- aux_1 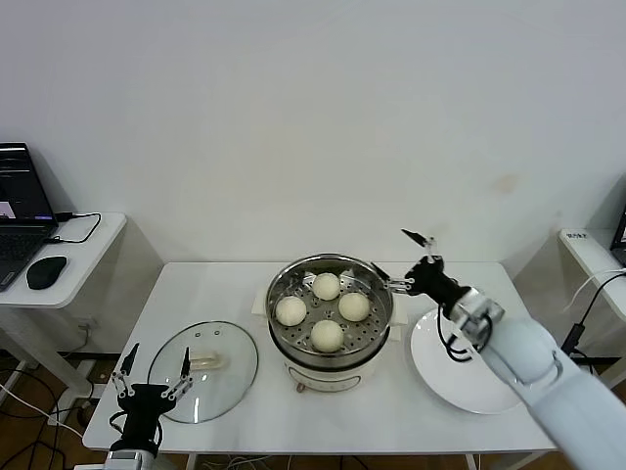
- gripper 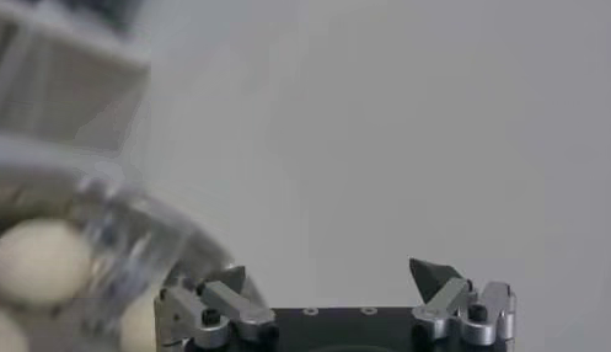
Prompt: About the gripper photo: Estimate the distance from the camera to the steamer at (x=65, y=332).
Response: 322 millimetres, roughly.

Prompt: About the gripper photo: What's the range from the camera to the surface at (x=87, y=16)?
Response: About 882 millimetres.

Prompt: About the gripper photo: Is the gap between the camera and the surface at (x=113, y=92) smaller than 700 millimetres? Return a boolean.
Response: False

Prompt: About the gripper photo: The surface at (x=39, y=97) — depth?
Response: The camera is 820 millimetres from the surface at (x=39, y=97).

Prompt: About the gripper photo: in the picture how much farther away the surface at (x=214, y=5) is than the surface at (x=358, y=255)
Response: 247 millimetres more distance.

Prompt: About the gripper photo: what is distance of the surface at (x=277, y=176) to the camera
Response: About 658 millimetres.

